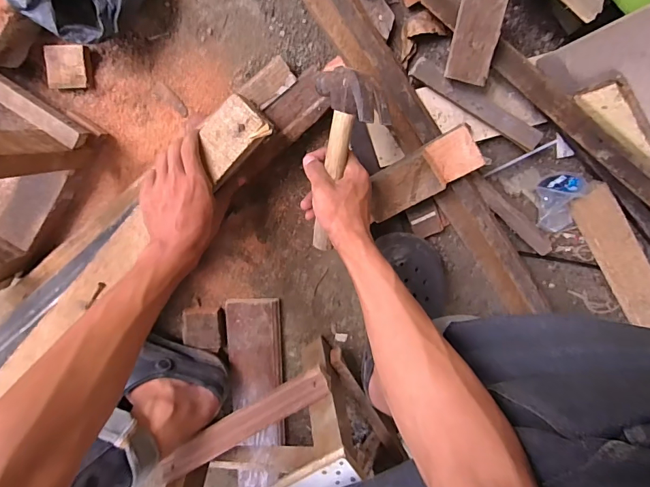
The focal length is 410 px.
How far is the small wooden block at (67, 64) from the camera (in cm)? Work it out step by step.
Endpoints: (44, 66), (91, 66)
Actual span ≈ 6.7 cm
Apparent span = 91 - 44 = 47 px
Distance from the camera = focal length · actual span / apparent span = 410 · 6.7 / 47 = 58.4 cm
